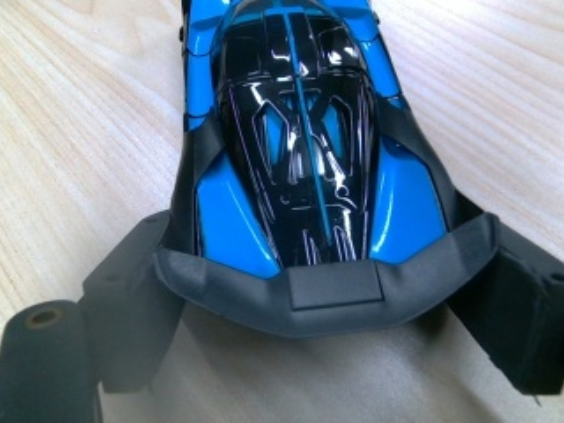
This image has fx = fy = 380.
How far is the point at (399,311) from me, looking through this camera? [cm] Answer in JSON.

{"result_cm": 6.8}

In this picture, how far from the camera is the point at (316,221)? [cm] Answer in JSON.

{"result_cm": 8.1}

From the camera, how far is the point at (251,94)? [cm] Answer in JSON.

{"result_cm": 9.5}

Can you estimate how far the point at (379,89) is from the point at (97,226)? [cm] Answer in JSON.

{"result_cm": 8.9}

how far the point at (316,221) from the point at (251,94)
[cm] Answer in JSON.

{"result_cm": 3.7}

